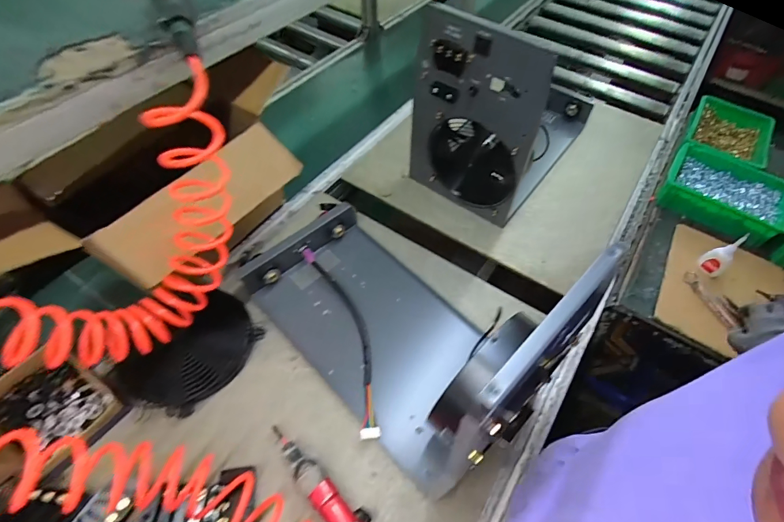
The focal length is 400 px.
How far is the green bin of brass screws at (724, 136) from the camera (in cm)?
100.7
